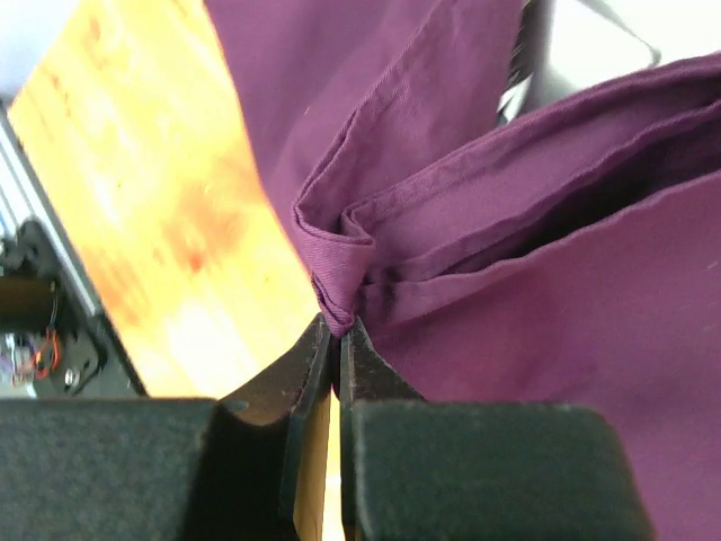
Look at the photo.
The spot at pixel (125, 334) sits 41.3 centimetres from the camera.
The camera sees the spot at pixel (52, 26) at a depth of 50.3 centimetres.
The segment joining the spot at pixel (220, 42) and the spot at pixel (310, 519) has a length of 39.4 centimetres.
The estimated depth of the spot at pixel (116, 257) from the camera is 42.5 centimetres.
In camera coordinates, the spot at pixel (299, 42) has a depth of 33.0 centimetres.
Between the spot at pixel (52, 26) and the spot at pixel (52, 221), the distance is 23.2 centimetres.
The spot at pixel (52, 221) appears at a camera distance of 47.4 centimetres.
